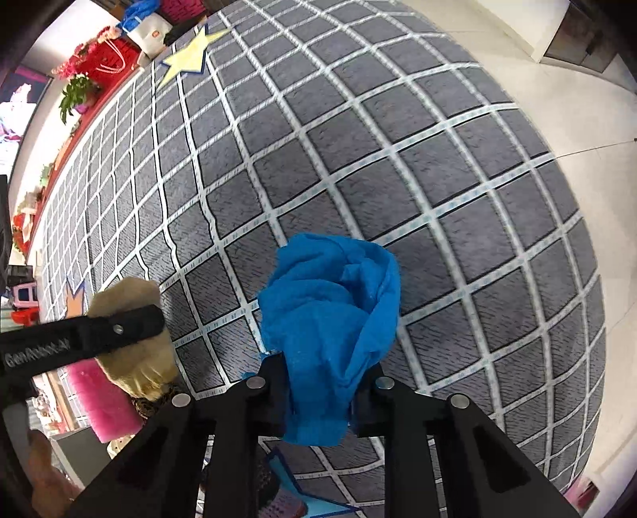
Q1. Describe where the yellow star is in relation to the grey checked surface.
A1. The yellow star is on the grey checked surface, near its edge.

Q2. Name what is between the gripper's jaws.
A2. A crumpled blue cloth

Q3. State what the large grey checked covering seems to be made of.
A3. It seems to be made of woven fabric.

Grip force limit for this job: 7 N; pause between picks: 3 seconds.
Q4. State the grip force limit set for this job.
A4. 7 N

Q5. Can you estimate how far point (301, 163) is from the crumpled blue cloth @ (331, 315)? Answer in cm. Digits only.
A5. 10.7

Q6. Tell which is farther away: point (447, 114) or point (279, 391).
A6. point (447, 114)

